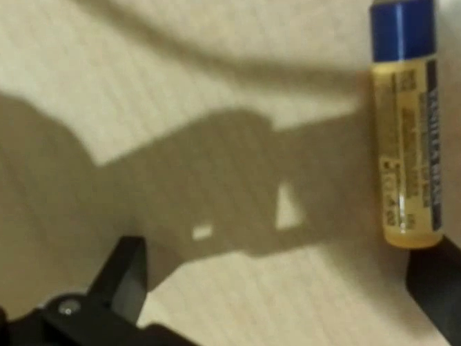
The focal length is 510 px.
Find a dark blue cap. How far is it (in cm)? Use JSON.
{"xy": [401, 18], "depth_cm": 12.7}
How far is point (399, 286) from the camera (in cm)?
16.1
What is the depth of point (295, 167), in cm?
14.7
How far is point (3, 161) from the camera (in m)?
0.141
